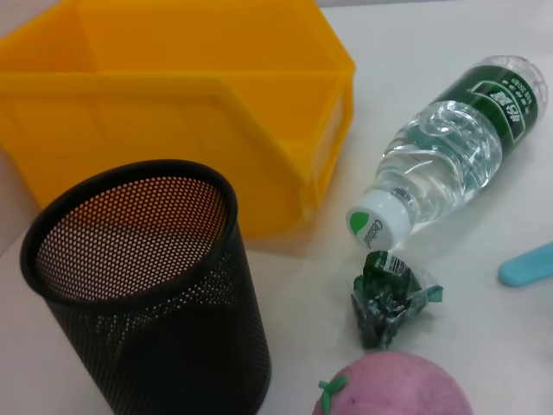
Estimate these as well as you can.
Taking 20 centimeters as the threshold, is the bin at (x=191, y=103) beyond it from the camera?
yes

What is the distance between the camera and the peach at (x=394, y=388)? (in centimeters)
18.6 centimeters

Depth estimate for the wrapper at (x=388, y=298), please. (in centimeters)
25.5 centimeters

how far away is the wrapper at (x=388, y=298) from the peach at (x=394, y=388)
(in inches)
2.9 inches

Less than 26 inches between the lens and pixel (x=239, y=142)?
yes

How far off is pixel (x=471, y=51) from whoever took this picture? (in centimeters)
49.8 centimeters

